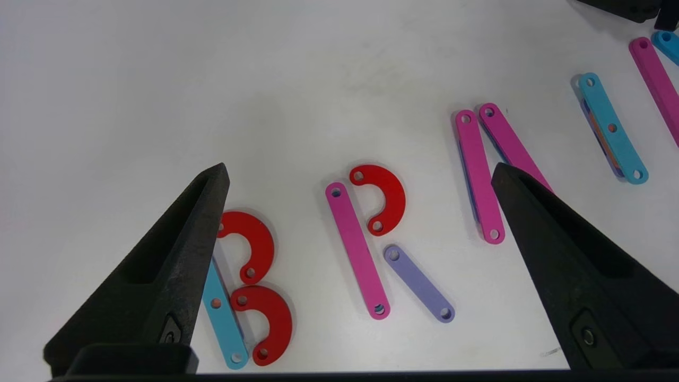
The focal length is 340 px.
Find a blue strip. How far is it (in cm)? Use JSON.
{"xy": [633, 167], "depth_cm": 32.8}
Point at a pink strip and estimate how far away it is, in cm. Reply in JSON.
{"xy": [347, 223], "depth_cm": 31.5}
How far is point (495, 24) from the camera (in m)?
0.355
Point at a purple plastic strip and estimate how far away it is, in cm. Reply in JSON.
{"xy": [409, 272], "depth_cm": 31.7}
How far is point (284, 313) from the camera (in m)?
0.306
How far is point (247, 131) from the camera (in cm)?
33.2
